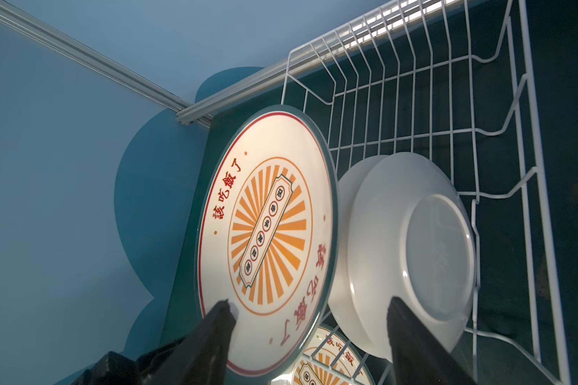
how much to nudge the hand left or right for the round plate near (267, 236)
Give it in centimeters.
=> Left: 3.2 centimeters
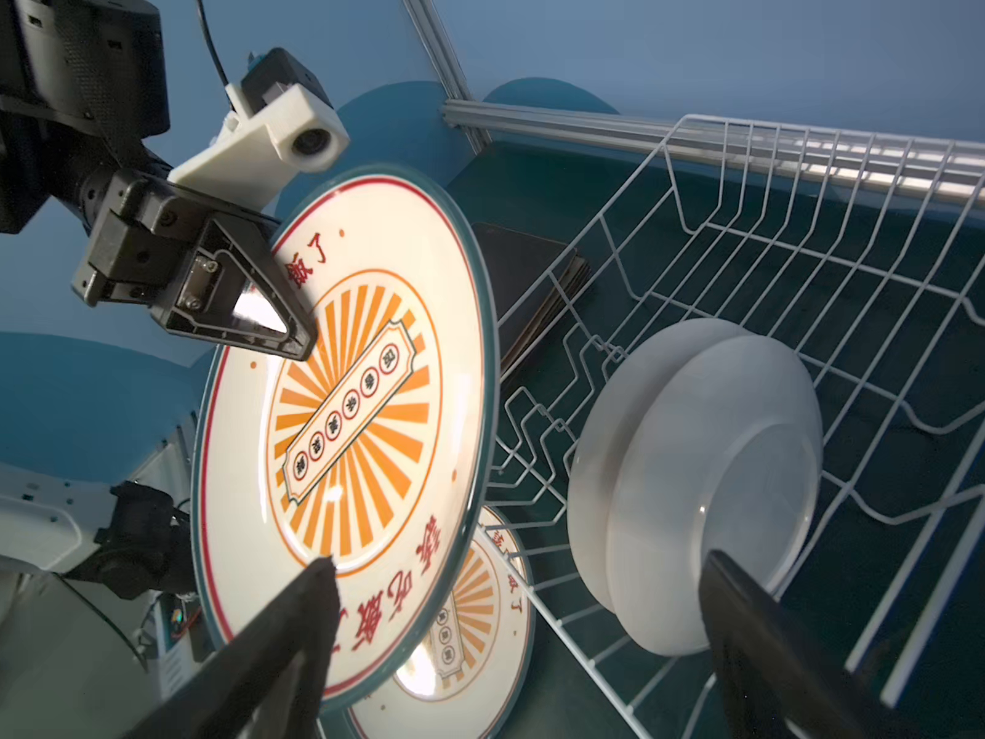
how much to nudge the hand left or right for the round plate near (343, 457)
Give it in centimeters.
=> Left: 7.1 centimeters
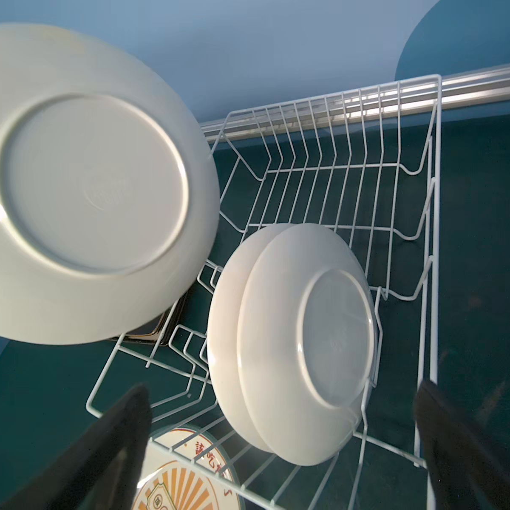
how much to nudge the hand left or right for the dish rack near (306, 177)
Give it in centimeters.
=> Right: 5.2 centimeters
